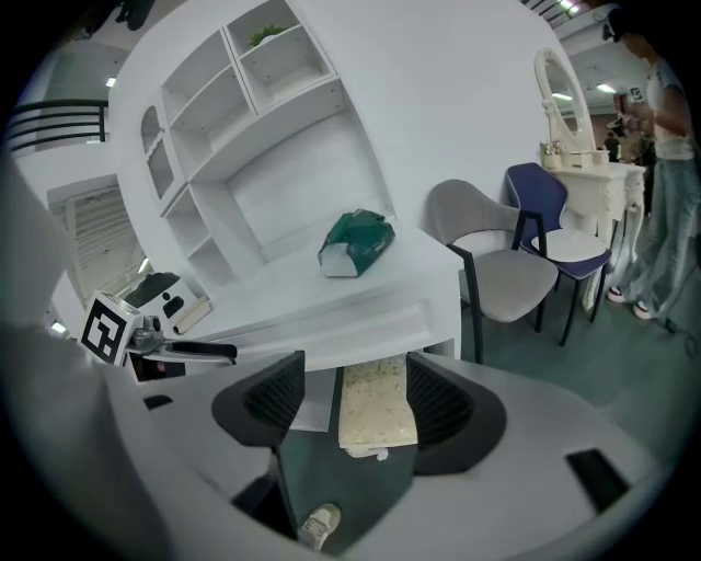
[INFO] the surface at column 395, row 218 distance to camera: 53.8 centimetres.
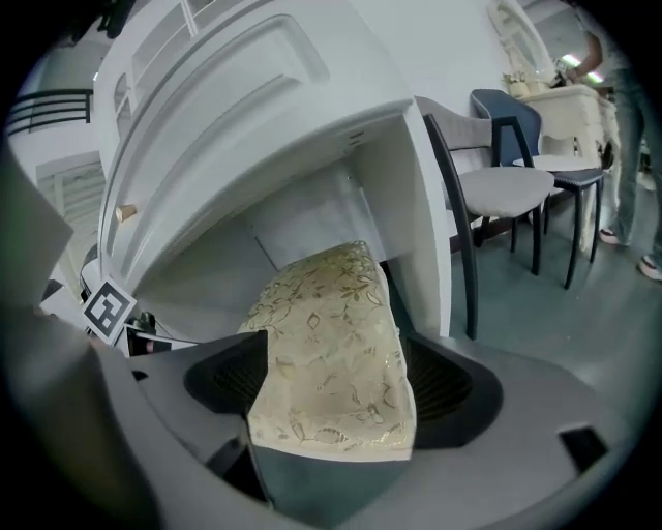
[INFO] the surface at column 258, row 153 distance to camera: 9.3 centimetres.
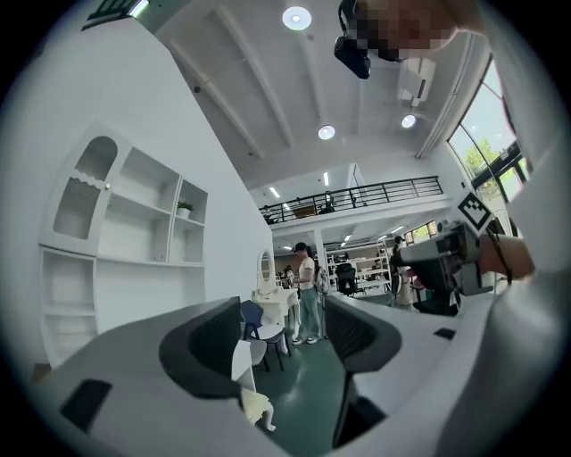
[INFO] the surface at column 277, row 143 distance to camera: 530.1 centimetres.
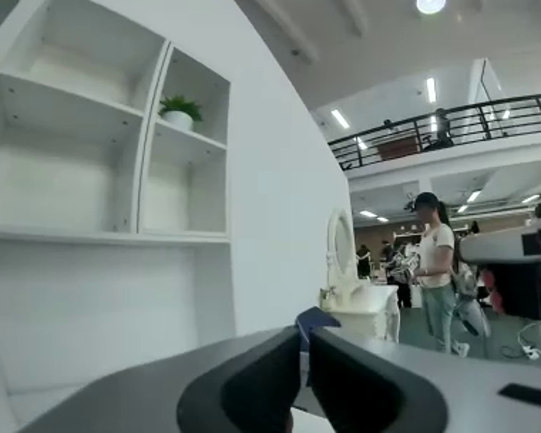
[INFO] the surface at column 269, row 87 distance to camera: 140.6 centimetres.
